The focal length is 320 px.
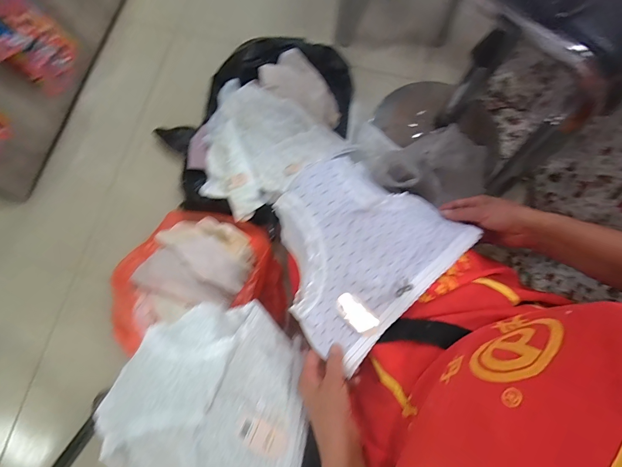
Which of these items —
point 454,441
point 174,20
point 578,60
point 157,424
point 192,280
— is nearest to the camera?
point 454,441

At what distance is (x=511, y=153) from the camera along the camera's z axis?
3.057ft

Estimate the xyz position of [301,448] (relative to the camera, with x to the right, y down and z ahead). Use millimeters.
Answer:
(-12, 259, 391)

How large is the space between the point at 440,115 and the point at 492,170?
0.746 ft

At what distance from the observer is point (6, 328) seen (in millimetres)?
865

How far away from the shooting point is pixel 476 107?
3.206ft

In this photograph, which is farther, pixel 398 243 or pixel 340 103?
pixel 340 103

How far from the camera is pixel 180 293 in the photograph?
0.73 meters

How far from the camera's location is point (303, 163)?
30.98 inches

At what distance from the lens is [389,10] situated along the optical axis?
100.2 centimetres

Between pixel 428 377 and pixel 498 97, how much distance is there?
0.93 meters

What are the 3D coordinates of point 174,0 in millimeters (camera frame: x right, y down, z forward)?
(-438, -746, 1037)

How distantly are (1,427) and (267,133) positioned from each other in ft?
5.27

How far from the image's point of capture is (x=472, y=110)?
97.6 cm

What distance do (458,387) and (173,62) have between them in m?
1.22

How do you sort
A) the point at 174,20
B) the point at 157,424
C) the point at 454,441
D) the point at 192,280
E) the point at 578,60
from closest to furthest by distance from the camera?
the point at 454,441
the point at 157,424
the point at 578,60
the point at 192,280
the point at 174,20

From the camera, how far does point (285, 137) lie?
32.05 inches

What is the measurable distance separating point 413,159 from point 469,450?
59.1cm

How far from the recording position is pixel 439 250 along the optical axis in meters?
0.42

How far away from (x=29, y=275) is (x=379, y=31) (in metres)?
1.27

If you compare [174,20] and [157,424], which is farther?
[174,20]

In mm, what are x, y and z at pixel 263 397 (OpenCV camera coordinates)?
(-59, 207, 407)
